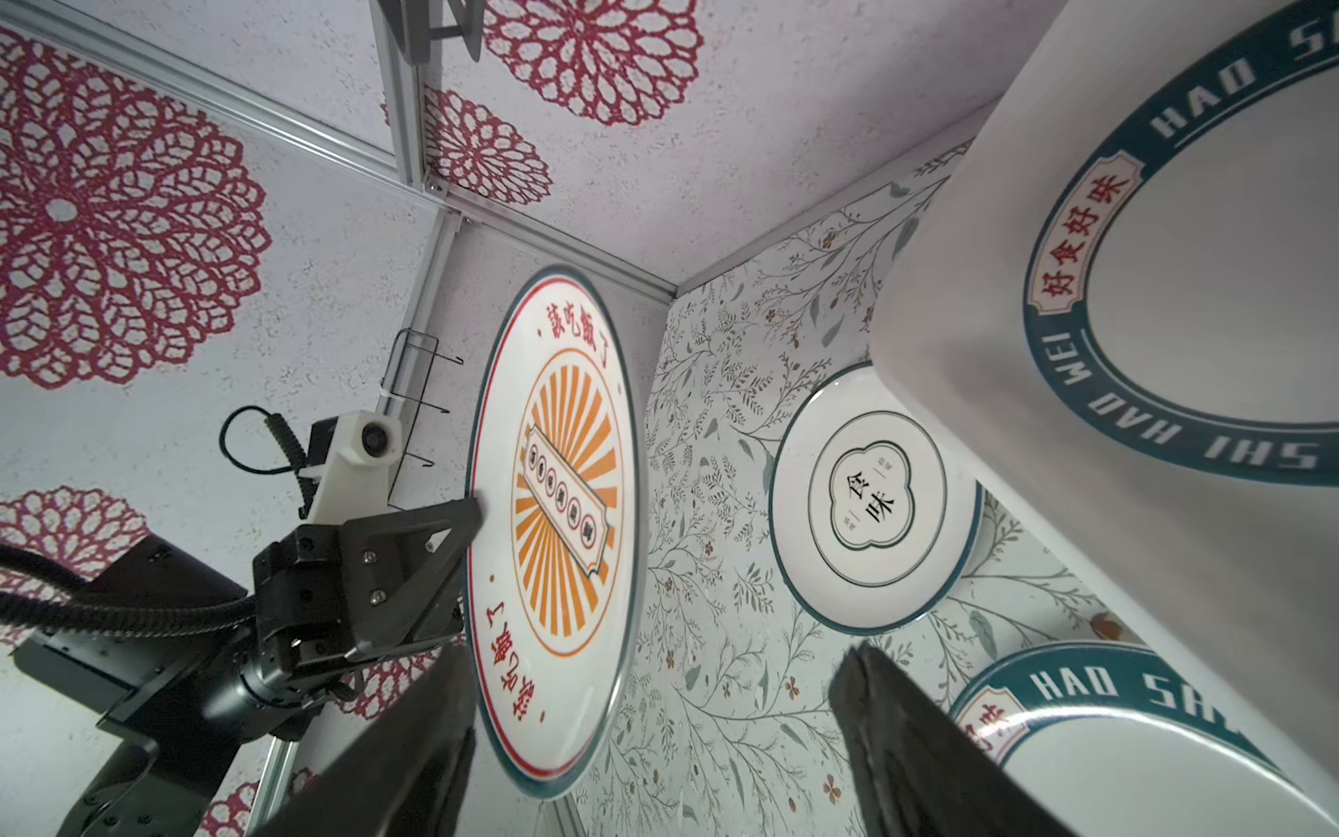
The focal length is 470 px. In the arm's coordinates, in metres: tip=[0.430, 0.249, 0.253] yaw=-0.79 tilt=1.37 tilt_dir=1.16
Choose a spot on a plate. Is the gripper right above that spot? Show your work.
Plate: pixel (555, 455)
Going straight down, the gripper lands at: (1199, 748)
Gap right in the picture: about -0.077 m
Gap up in the picture: about 0.092 m
Picture right, in the arm's axes = (cos(yaw), sin(yaw)) = (cos(-0.79), sin(-0.79)) = (0.704, -0.710)
Picture up, in the arm's axes = (-sin(yaw), cos(yaw)) = (0.710, 0.704)
Move = gap right * picture right + gap up * picture up = -0.077 * (0.704, -0.710) + 0.092 * (0.710, 0.704) = (0.011, 0.119) m
Goal = tip + move = (0.430, 0.249) + (0.011, 0.119) = (0.441, 0.368) m
Length of the move = sqrt(0.011^2 + 0.119^2) = 0.120 m
Lined up (within 0.02 m)? 0.120 >= 0.02, so no
